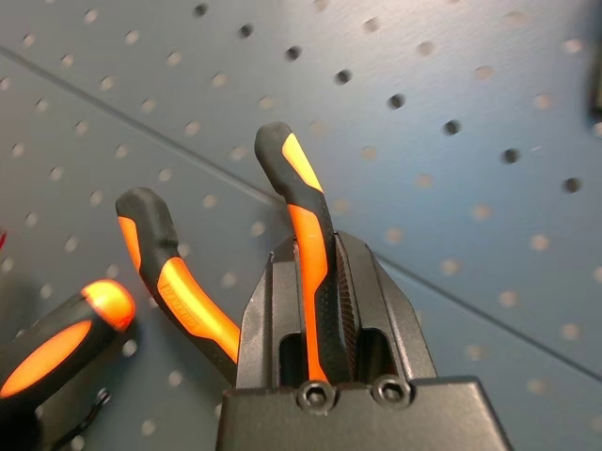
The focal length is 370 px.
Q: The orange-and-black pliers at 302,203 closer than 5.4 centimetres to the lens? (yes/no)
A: No.
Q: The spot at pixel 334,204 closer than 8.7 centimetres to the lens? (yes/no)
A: No.
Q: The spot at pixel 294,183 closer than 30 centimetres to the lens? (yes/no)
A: Yes.
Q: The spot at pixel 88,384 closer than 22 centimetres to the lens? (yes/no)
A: Yes.
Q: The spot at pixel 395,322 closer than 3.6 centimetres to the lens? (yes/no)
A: No.
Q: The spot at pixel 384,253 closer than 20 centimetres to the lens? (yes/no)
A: Yes.
